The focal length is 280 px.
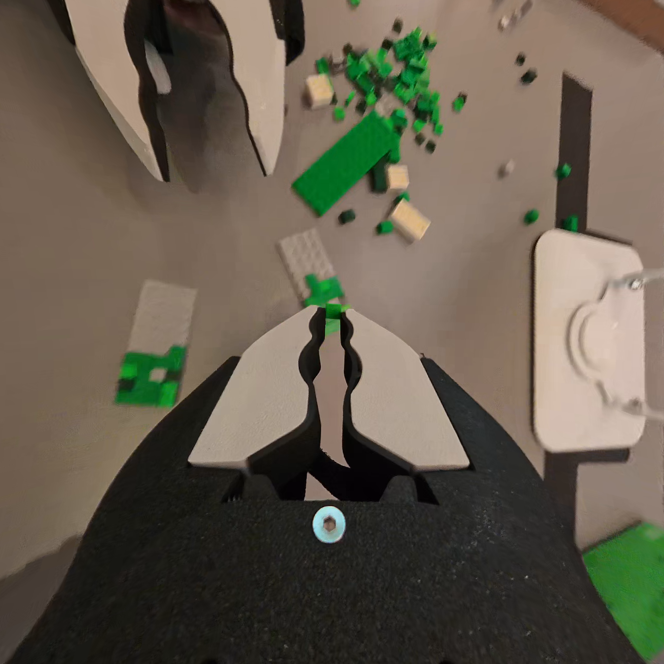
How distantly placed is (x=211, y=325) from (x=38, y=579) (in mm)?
174

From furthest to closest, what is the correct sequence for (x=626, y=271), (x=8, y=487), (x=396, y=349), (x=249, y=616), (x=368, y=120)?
(x=626, y=271) > (x=368, y=120) > (x=8, y=487) > (x=396, y=349) > (x=249, y=616)

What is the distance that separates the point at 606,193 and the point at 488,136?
0.173 metres

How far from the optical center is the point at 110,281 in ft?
0.585

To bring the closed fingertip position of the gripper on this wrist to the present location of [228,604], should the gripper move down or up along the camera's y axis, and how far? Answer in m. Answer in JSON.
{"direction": "down", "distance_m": 0.049}

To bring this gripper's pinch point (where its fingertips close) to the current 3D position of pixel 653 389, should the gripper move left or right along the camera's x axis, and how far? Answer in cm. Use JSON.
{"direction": "right", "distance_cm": 38.2}

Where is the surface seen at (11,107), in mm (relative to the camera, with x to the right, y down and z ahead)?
(-192, -135, 167)

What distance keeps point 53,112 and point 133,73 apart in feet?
0.318

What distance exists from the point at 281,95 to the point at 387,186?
0.390ft

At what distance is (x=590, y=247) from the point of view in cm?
30.5

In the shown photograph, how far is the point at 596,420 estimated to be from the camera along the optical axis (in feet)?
0.970

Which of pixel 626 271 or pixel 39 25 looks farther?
pixel 626 271

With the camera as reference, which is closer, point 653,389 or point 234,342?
point 234,342

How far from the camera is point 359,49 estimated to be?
0.230 metres

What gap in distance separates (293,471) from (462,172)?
0.301m

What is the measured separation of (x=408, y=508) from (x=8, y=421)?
229 mm

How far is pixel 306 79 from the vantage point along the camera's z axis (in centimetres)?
22.2

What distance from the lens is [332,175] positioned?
0.219 m

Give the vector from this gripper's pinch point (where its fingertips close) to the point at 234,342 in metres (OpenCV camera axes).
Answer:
(-0.070, 0.017, 0.055)

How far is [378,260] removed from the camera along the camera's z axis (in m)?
0.235

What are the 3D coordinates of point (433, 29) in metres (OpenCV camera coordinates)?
(0.095, -0.284, 0.261)

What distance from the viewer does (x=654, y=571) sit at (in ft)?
0.835

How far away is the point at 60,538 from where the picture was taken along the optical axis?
0.541 ft

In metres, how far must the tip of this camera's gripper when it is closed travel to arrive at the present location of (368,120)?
0.181

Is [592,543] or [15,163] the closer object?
[15,163]

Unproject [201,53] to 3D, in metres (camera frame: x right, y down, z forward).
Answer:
(-0.094, -0.200, 0.200)

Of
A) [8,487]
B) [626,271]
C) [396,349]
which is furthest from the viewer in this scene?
[626,271]
